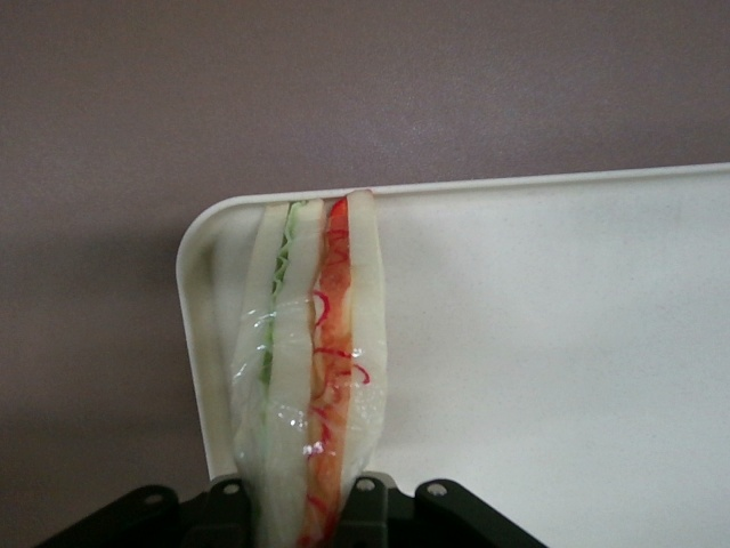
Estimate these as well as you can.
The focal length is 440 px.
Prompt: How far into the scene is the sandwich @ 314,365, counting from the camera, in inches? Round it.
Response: Maybe 5 in.

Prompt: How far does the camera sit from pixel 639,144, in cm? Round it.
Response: Somewhere near 20 cm.

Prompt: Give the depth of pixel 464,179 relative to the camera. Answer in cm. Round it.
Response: The camera is 20 cm from pixel 464,179.

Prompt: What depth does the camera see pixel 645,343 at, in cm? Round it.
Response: Around 22 cm.

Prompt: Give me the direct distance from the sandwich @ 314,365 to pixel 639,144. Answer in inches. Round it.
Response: Close to 7 in.

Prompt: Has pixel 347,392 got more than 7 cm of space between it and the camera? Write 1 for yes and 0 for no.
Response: 1

